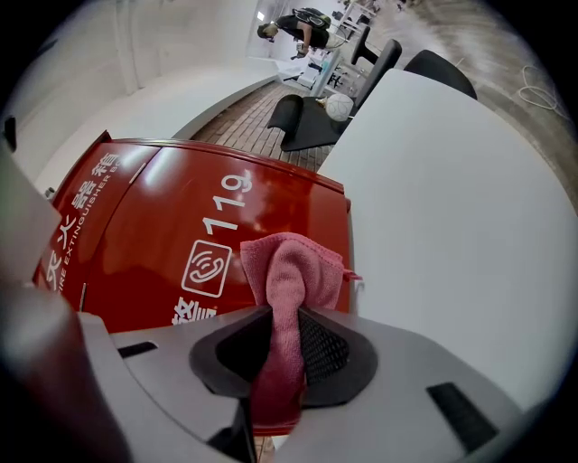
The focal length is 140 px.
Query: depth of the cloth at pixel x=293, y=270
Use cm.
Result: roughly 10.6 centimeters
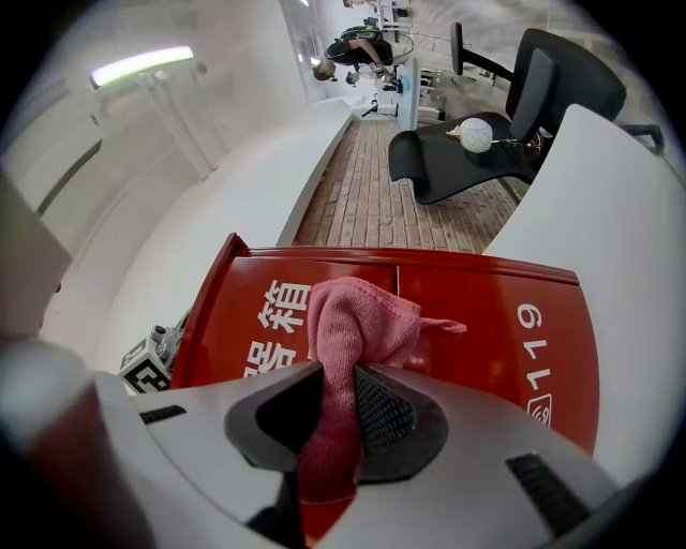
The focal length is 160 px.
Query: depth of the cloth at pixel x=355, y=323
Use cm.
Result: roughly 10.3 centimeters
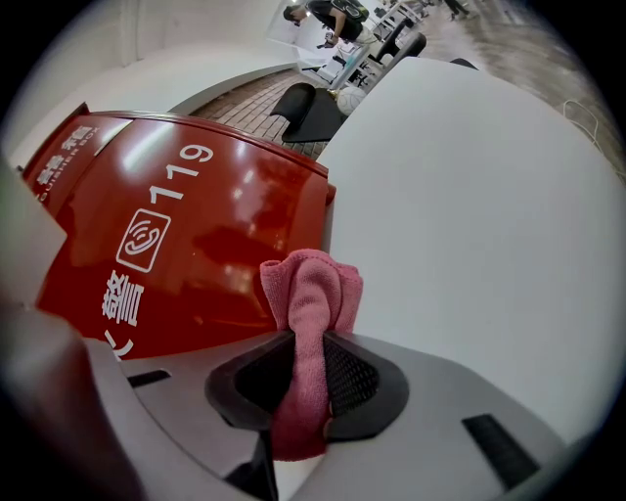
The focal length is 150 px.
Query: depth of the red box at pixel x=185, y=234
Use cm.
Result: roughly 9.3 centimeters
